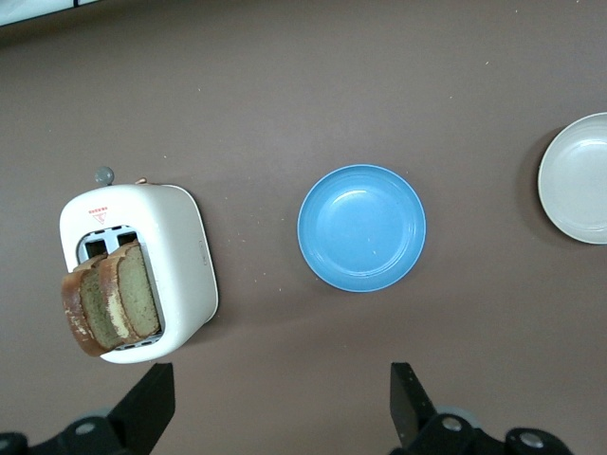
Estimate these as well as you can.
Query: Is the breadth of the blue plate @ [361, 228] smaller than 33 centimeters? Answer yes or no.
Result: yes
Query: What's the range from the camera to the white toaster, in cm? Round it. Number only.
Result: 48
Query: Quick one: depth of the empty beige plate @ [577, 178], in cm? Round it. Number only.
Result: 57
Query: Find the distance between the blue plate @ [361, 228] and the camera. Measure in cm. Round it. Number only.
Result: 59
